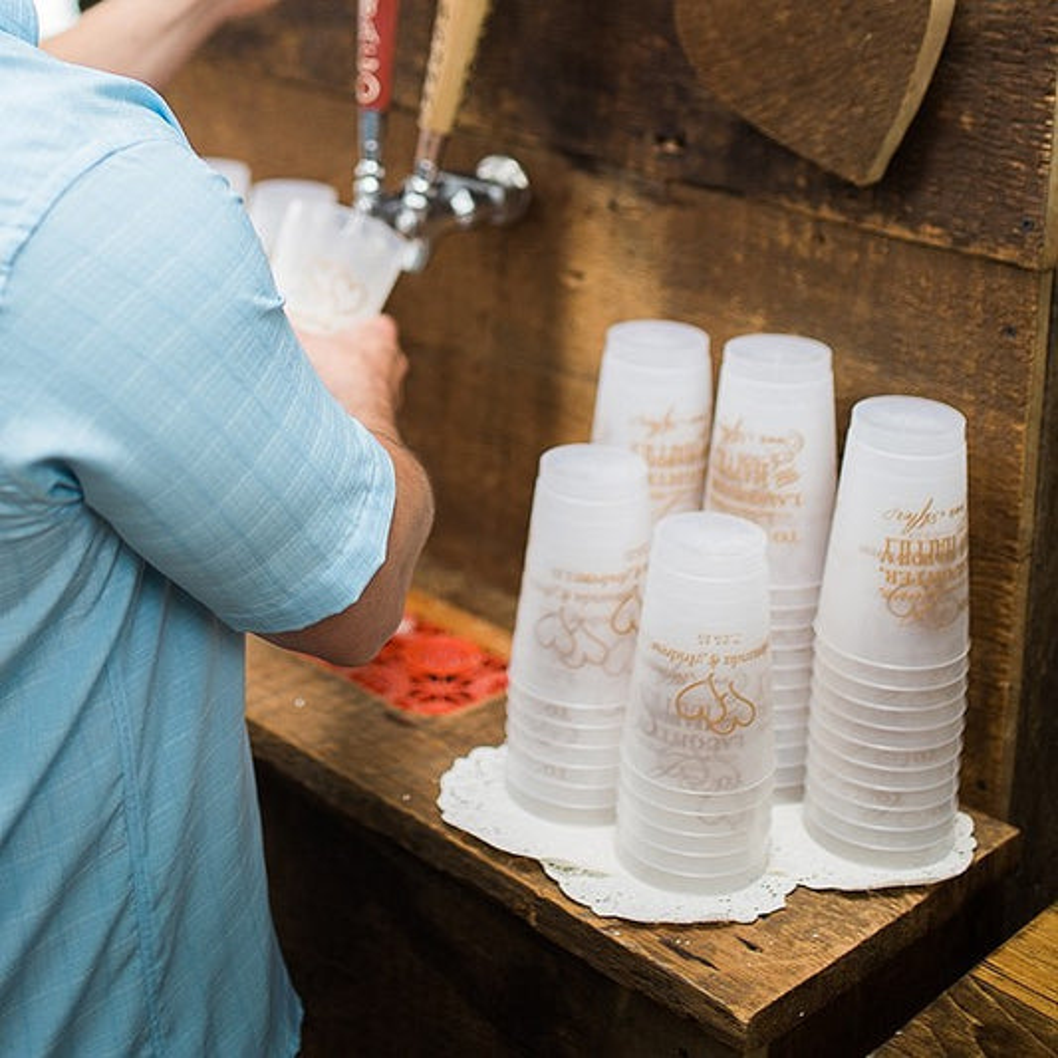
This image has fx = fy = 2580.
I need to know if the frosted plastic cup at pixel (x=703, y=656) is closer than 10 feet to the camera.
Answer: yep
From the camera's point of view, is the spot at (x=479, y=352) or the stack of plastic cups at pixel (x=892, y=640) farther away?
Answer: the spot at (x=479, y=352)
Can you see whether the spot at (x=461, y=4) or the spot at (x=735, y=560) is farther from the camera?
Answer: the spot at (x=461, y=4)
